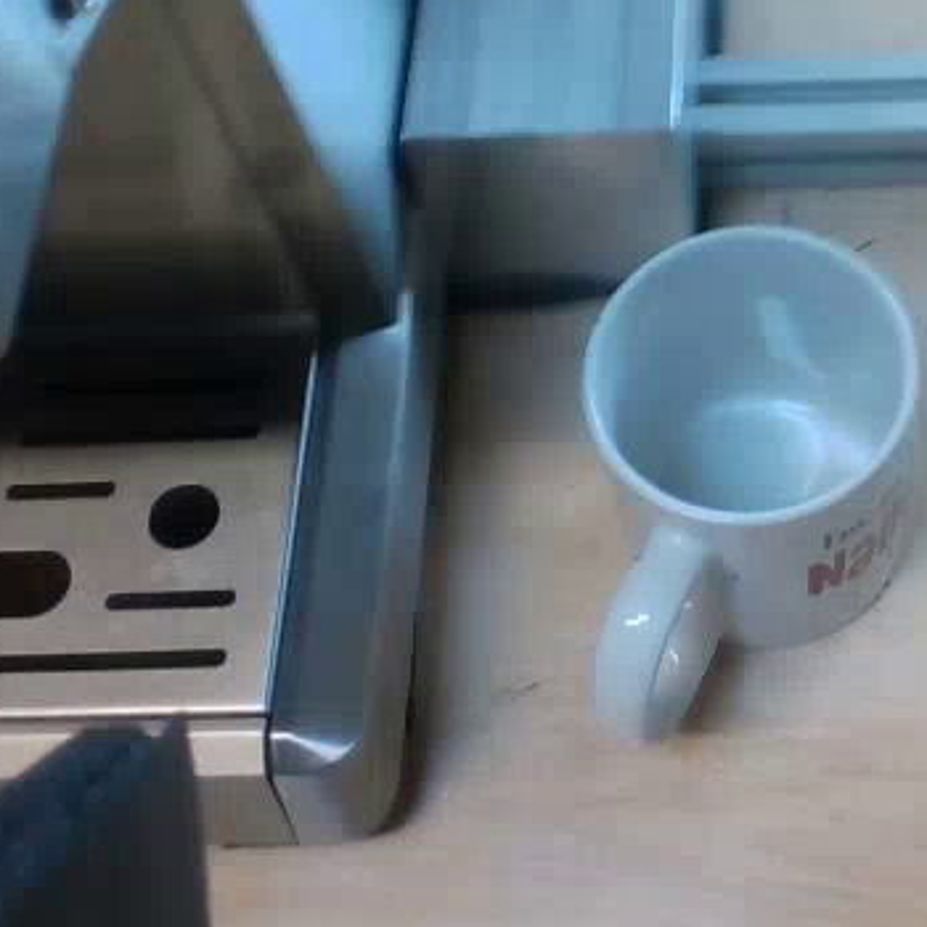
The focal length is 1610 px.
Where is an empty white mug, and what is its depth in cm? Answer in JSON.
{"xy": [753, 414], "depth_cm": 46.2}
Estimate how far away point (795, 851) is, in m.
0.429
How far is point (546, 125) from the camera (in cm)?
44.6
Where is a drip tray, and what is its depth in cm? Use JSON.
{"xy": [342, 560], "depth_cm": 42.0}
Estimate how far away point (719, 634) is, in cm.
42.7
